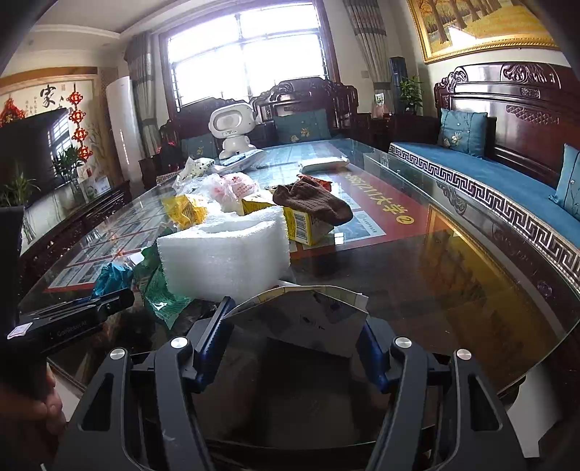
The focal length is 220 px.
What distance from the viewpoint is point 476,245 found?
0.599ft

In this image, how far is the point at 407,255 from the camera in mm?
195

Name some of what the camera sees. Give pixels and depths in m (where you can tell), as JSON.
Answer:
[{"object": "white foam block", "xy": [224, 253], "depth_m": 0.133}, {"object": "yellow box", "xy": [300, 220], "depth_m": 0.228}, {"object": "brown sock", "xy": [312, 198], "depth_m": 0.232}, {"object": "blue-cushioned wooden bench", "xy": [490, 185]}]

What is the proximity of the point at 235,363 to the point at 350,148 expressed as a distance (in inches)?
34.14

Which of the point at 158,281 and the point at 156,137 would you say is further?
the point at 156,137

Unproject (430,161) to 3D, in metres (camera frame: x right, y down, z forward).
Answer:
(0.716, -0.418, 0.906)

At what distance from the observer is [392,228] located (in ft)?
0.80

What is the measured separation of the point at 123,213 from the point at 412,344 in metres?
0.76

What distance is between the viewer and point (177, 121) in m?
1.98

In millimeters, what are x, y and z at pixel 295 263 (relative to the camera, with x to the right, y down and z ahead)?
(6, 19, 215)

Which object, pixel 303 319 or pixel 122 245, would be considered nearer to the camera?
pixel 303 319

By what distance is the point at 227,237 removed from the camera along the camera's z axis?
132 millimetres

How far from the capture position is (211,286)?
0.14 m

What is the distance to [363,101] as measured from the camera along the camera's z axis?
187.8cm

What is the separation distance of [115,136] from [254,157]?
2.36 m

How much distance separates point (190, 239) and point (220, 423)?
117 mm

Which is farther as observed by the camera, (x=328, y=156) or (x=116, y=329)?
(x=328, y=156)

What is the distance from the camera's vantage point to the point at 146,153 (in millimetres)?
2086
